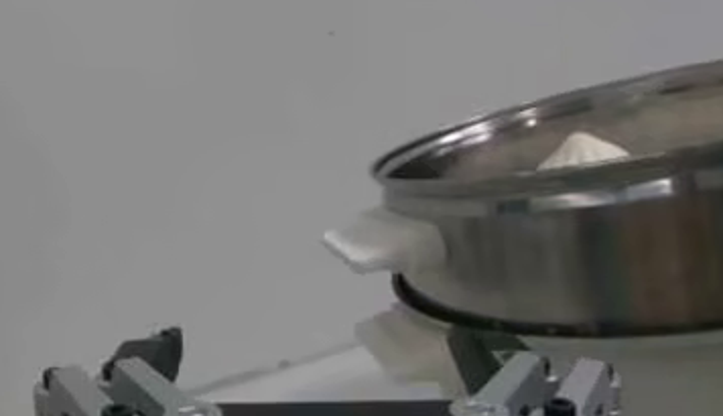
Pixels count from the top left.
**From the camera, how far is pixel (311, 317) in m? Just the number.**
0.719

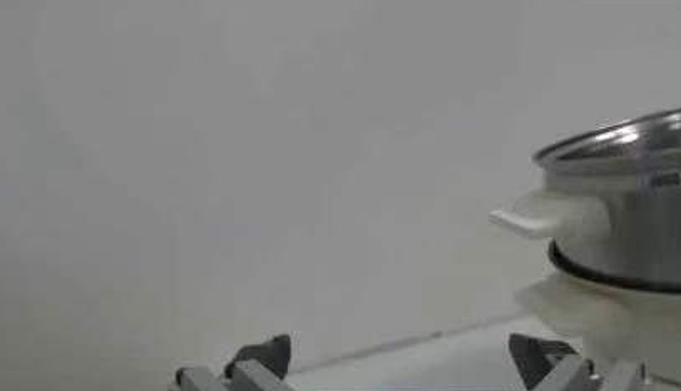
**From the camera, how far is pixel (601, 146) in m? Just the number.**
0.432

